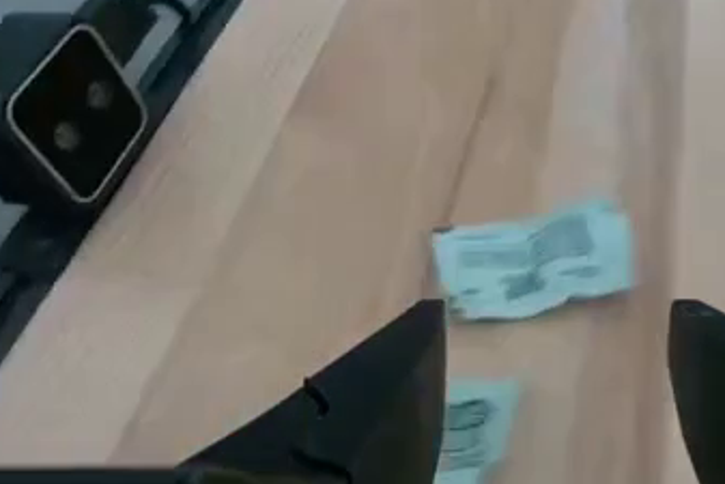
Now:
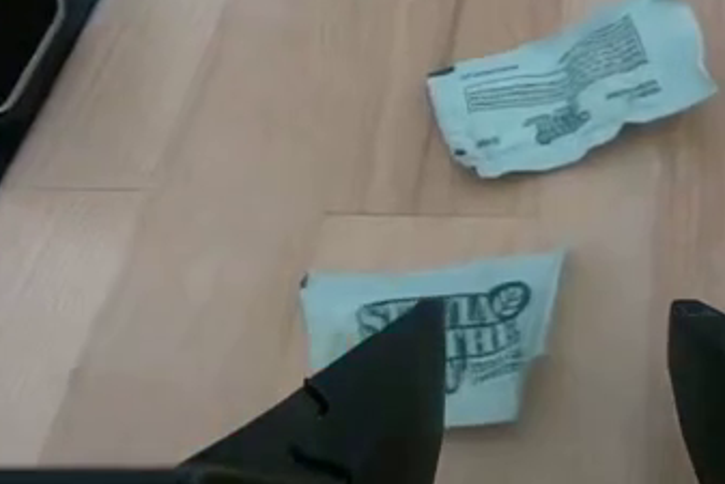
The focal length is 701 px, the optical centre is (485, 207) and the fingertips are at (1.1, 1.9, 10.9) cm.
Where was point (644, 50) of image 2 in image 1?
[591, 243]
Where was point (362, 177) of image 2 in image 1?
[373, 302]
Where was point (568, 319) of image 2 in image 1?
[518, 433]
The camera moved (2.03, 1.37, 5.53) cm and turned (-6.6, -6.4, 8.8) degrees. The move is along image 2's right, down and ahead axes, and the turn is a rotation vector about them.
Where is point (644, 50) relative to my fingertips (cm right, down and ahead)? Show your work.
Match in image 1: (591, 243)
Lens distortion: small
Without the rotation = (591, 243) rotated by (6.6, 6.4, -8.8) degrees = (671, 139)
Parallax in y = 139 - 50 = 89 px
Pixels from centre = 139 - 207 = -68 px
Depth = (focal length * move down - pixels from centre * move ahead) / parallax = (701 * 1.37 - (-68) * 5.53) / 89 = (960.37 - (-376.04)) / 89 = 1336.41 / 89 = 15.0 cm
Right of the camera = (x - centre x) * depth / focal length = (644 - 485) * 15.0 / 701 = 3.4 cm
Down from the camera = (y - centre y) * depth / focal length = (50 - 207) * 15.0 / 701 = -3.4 cm
Offset = (right, down, depth) - fingertips = (3.4, -3.4, 15.0) - (1.1, 1.9, 10.9) = (2.3, -5.3, 4.1) cm
Would closing now pinch that exact spot? no
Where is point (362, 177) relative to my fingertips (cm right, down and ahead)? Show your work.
Match in image 1: (373, 302)
Lens distortion: small
Without the rotation = (373, 302) rotated by (6.6, 6.4, -8.8) degrees = (462, 230)
Parallax in x = 462 - 362 = 100 px
Pixels from centre = 462 - 485 = -23 px
Depth = (focal length * move right - pixels from centre * move ahead) / parallax = (701 * 2.03 - (-23) * 5.53) / 100 = (1423.03 - (-127.19)) / 100 = 1550.22 / 100 = 15.5 cm
Right of the camera = (x - centre x) * depth / focal length = (362 - 485) * 15.5 / 701 = -2.7 cm
Down from the camera = (y - centre y) * depth / focal length = (177 - 207) * 15.5 / 701 = -0.7 cm
Offset = (right, down, depth) - fingertips = (-2.7, -0.7, 15.5) - (1.1, 1.9, 10.9) = (-3.8, -2.6, 4.6) cm
Would closing now pinch that exact spot? no
